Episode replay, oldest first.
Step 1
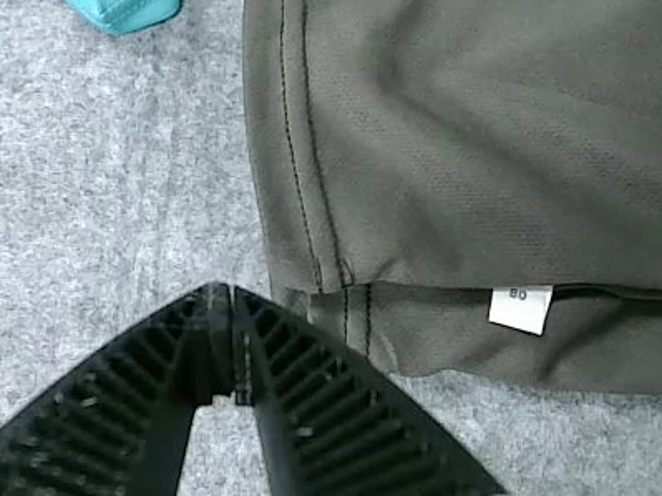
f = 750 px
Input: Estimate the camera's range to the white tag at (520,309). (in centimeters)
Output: 22.1
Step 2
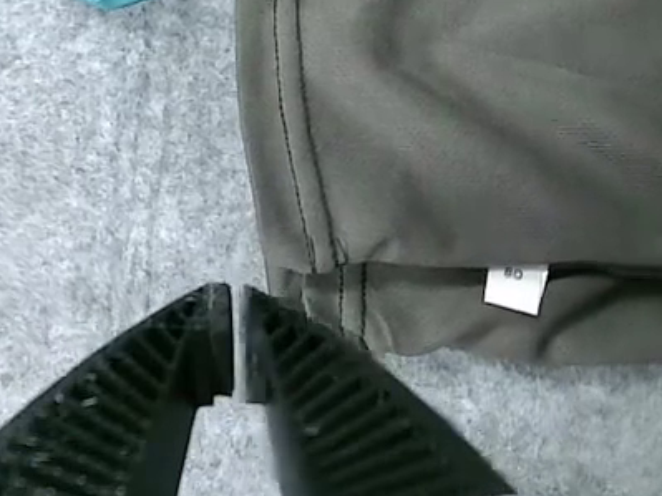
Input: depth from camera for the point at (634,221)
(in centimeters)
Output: 21.4
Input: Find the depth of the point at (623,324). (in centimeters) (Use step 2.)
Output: 21.7
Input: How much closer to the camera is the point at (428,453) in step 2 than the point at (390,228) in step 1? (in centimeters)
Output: 12.3
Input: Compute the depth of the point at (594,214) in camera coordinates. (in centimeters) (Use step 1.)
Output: 21.4
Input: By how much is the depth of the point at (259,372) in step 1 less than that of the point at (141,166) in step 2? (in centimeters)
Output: 11.6
